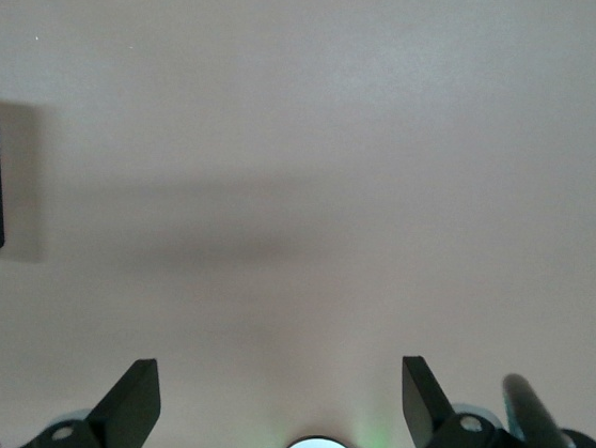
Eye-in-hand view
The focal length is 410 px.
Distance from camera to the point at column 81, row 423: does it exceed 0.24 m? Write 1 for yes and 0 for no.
0
